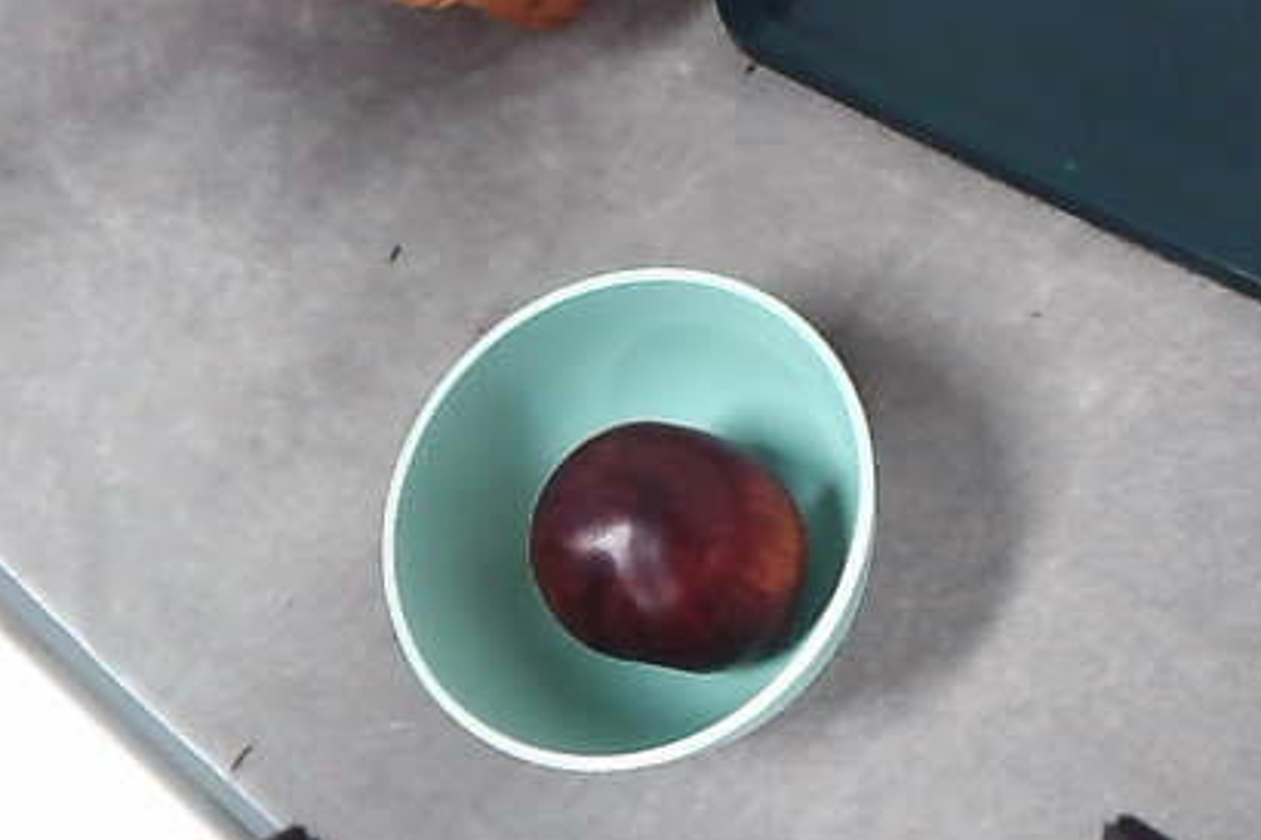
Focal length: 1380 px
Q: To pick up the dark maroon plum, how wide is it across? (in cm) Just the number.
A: 6.5
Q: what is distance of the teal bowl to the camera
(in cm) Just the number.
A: 35.1
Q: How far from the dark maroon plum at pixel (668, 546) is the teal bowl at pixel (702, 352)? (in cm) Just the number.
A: 6.6
